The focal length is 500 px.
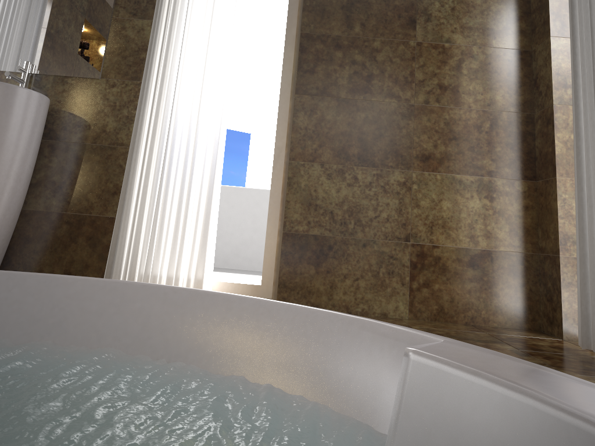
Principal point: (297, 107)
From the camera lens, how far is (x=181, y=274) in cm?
244

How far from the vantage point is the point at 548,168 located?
2.45 meters

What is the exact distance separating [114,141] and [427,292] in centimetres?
175

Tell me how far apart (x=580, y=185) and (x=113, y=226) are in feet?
7.03

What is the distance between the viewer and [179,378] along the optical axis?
3.00ft

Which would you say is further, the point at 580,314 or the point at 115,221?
the point at 115,221

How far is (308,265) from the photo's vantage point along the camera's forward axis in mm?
2462

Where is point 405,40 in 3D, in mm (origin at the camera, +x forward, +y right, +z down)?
(2753, 594, -365)

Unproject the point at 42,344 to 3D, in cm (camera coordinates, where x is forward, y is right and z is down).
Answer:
(103, -52, 49)

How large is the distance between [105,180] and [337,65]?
4.42ft

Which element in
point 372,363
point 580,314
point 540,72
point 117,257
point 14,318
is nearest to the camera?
point 372,363

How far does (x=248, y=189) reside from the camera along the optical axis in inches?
201

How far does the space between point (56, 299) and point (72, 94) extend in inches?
69.2

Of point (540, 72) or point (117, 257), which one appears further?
point (540, 72)

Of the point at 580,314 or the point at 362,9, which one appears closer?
the point at 580,314

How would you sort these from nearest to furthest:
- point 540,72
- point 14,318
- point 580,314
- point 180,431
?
point 180,431 < point 14,318 < point 580,314 < point 540,72

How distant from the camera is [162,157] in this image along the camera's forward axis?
258 centimetres

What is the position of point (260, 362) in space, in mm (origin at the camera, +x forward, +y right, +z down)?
(951, -71, 482)

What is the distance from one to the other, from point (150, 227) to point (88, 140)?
0.58 metres

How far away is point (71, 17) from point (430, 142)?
206 centimetres

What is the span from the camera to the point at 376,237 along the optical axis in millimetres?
2495

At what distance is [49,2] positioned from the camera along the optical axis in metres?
2.80

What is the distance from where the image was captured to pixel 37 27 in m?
2.76
